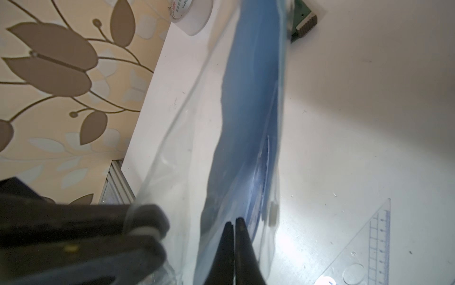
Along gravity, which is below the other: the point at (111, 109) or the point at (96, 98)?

point at (111, 109)

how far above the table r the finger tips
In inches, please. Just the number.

6.1

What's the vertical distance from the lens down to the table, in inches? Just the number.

9.4

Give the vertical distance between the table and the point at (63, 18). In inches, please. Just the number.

7.2

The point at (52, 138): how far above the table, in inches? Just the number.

6.2

